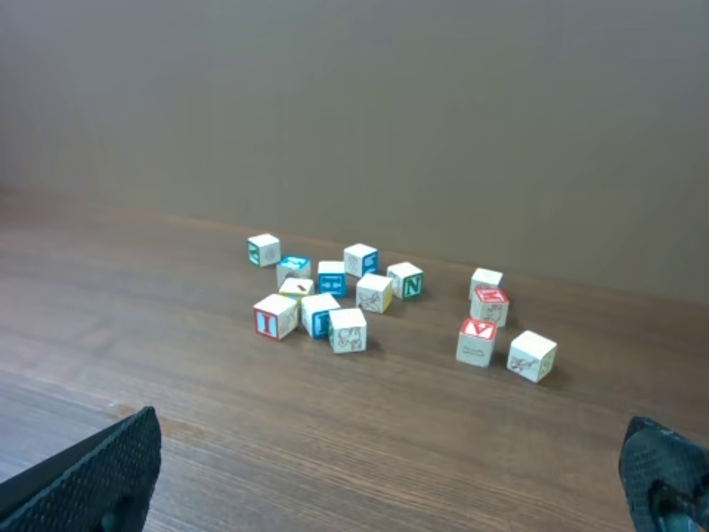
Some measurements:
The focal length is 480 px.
**Left or right of the claw is the cream cube seen at (532, 353)?**
Right.

**Is the blue-marked cube seen at (322, 303) positioned to the left or right of the gripper in this frame?**
Left.

**From the fingertips, how far forward (along the gripper axis) is the cream cube seen at (532, 353)?**
About 27.4 cm.

